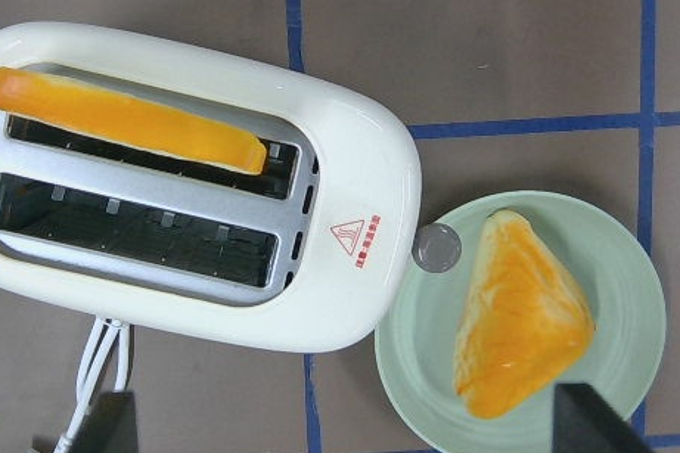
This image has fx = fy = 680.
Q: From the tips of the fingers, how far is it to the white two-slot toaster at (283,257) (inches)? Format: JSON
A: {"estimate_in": 6.1}
